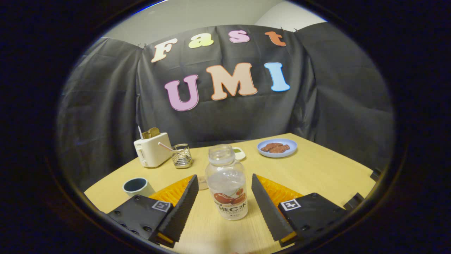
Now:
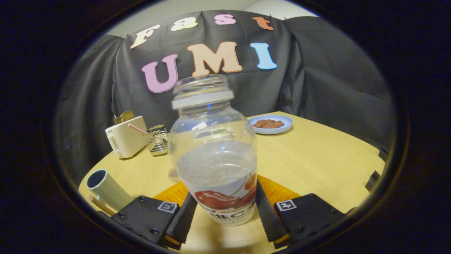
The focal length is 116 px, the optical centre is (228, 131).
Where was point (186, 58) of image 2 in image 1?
[206, 79]
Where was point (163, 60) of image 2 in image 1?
[184, 79]
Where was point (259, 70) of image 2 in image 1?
[273, 92]
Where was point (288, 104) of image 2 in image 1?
[299, 125]
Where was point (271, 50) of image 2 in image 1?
[284, 70]
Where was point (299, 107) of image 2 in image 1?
[310, 128]
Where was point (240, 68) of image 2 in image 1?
[255, 91]
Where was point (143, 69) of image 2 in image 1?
[166, 86]
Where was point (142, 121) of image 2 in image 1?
[167, 137]
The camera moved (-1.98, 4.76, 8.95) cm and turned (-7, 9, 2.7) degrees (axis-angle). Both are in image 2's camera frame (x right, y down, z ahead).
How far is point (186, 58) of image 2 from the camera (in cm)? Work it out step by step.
In image 1: (206, 79)
Lens distortion: too large to triangulate
Depth by eye ≈ 59.3 cm
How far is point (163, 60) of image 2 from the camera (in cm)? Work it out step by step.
In image 1: (184, 79)
Lens distortion: too large to triangulate
Depth by eye ≈ 57.0 cm
